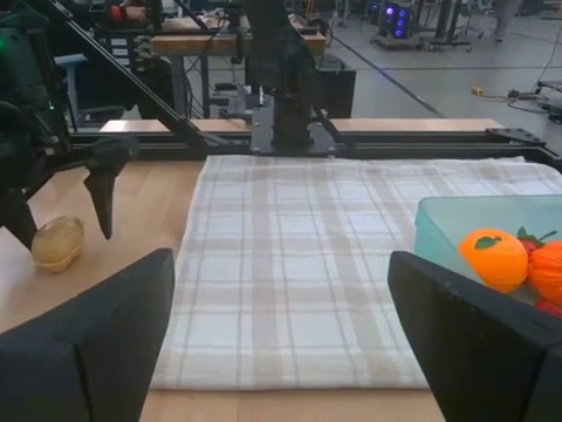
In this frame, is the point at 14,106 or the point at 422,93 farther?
the point at 422,93

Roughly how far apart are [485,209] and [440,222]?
0.137 feet

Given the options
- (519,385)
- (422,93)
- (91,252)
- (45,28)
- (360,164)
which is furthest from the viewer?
(422,93)

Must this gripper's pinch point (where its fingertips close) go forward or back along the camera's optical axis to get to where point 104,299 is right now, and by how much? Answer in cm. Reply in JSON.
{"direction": "back", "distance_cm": 3.9}

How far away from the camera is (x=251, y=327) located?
30.1 cm

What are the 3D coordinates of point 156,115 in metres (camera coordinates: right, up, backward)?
(-0.182, 0.139, -0.537)

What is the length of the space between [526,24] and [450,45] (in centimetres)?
90.2

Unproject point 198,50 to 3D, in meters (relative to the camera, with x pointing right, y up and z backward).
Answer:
(-0.375, 0.724, -1.678)

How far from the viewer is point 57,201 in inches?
18.10

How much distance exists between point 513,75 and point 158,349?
200.99 inches

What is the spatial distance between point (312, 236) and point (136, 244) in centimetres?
18.8

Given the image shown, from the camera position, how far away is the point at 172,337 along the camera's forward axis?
11.32 inches

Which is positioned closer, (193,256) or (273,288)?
(273,288)

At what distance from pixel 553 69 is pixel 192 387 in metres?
5.196

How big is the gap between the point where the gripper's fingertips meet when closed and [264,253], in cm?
27.3

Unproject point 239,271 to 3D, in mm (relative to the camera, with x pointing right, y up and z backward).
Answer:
(-40, -57, -357)

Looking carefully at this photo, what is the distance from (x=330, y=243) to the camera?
401 mm

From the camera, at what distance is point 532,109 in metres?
3.485

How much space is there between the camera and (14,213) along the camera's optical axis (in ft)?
1.064

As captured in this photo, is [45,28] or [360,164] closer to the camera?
[45,28]

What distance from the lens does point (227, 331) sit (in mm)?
297

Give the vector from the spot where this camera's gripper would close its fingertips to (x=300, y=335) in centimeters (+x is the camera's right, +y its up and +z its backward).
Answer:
(1.4, -7.9, -18.7)

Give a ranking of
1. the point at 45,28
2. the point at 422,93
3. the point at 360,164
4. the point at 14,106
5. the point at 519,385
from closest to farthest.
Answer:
the point at 519,385 < the point at 14,106 < the point at 45,28 < the point at 360,164 < the point at 422,93

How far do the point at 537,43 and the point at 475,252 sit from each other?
5.681 meters

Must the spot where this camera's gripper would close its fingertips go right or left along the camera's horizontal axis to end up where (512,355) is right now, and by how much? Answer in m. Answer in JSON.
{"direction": "right", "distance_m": 0.039}

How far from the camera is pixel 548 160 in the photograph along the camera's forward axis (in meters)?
0.573

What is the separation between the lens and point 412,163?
567 mm
